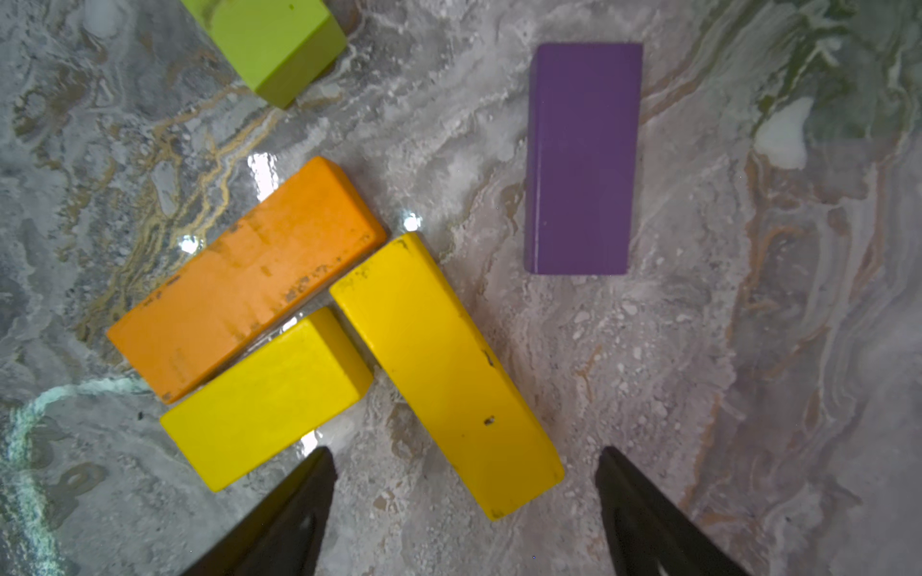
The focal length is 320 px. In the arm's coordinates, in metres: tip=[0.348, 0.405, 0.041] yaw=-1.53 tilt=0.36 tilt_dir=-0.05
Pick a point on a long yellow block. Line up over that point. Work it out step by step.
Long yellow block: at (444, 373)
Where the gripper would land: (462, 445)
Gap right in the image ≈ -0.006 m
Gap up in the image ≈ 0.023 m
Image right, in the arm's axes = (cos(yaw), sin(yaw)) = (cos(-1.53), sin(-1.53)) = (0.041, -0.999)
Image up, in the arm's axes = (-sin(yaw), cos(yaw)) = (0.999, 0.041)
Move = gap right × image right + gap up × image up = -0.006 × (0.041, -0.999) + 0.023 × (0.999, 0.041) = (0.023, 0.007) m
Target = tip + move = (0.348, 0.405) + (0.023, 0.007) = (0.371, 0.412) m
Distance to move = √(0.023² + 0.007²) = 0.024 m
Lined up before the move (within 0.02 m)? 0.024 ≥ 0.02, so no
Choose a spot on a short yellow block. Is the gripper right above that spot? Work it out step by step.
Short yellow block: at (265, 398)
Where the gripper would land: (462, 445)
Gap right in the image ≈ -0.062 m
Gap up in the image ≈ 0.016 m
Image right, in the arm's axes = (cos(yaw), sin(yaw)) = (cos(-1.53), sin(-1.53)) = (0.041, -0.999)
Image up, in the arm's axes = (-sin(yaw), cos(yaw)) = (0.999, 0.041)
Move = gap right × image right + gap up × image up = -0.062 × (0.041, -0.999) + 0.016 × (0.999, 0.041) = (0.013, 0.063) m
Target = tip + move = (0.348, 0.405) + (0.013, 0.063) = (0.361, 0.468) m
Distance to move = √(0.013² + 0.063²) = 0.064 m
Lined up (within 0.02 m)? 0.064 ≥ 0.02, so no
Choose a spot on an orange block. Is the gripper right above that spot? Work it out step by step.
Orange block: at (245, 280)
Where the gripper would land: (462, 445)
Gap right in the image ≈ -0.066 m
Gap up in the image ≈ 0.051 m
Image right, in the arm's axes = (cos(yaw), sin(yaw)) = (cos(-1.53), sin(-1.53)) = (0.041, -0.999)
Image up, in the arm's axes = (-sin(yaw), cos(yaw)) = (0.999, 0.041)
Move = gap right × image right + gap up × image up = -0.066 × (0.041, -0.999) + 0.051 × (0.999, 0.041) = (0.048, 0.068) m
Target = tip + move = (0.348, 0.405) + (0.048, 0.068) = (0.396, 0.473) m
Distance to move = √(0.048² + 0.068²) = 0.083 m
Lined up (within 0.02 m)? 0.083 ≥ 0.02, so no
